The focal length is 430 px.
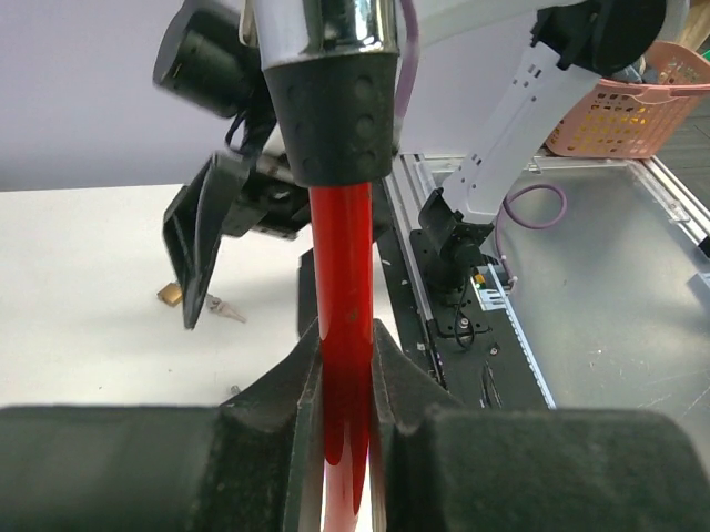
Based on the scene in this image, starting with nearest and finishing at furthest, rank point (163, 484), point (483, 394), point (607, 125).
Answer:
point (163, 484), point (483, 394), point (607, 125)

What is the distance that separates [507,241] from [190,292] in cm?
56.6

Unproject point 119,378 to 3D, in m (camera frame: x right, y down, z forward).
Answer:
(-0.290, 0.129, 0.520)

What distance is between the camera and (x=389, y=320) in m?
0.604

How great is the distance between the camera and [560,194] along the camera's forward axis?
2.531ft

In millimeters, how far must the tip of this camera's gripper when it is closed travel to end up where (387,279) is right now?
511

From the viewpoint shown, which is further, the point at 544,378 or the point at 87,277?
the point at 87,277

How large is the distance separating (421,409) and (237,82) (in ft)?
0.944

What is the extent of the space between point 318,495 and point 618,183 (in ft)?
3.090

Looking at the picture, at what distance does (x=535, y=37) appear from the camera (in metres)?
0.406

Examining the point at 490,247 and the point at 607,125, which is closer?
the point at 490,247

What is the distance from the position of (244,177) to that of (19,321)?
501 mm

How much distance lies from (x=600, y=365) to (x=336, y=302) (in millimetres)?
597

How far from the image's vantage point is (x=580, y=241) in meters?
0.730

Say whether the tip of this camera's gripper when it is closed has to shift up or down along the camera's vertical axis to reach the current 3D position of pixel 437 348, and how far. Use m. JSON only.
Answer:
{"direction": "down", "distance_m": 0.083}

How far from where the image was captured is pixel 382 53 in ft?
0.237

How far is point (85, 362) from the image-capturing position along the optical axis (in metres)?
0.530

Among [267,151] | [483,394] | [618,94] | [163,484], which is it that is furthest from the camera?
[618,94]

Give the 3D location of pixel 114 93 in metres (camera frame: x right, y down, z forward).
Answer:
(-0.386, -0.284, 0.678)

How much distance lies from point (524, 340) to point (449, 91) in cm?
45.5

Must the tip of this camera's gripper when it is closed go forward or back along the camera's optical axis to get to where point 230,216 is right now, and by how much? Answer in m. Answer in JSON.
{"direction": "forward", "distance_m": 0.161}

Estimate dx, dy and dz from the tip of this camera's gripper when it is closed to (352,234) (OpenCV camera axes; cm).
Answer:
(0.3, -2.6, -6.4)

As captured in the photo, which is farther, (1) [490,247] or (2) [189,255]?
(1) [490,247]

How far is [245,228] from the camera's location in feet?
1.087

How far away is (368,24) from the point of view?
0.231ft

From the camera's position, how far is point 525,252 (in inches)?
27.71

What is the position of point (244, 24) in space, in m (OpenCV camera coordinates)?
(-0.076, -0.166, 0.286)
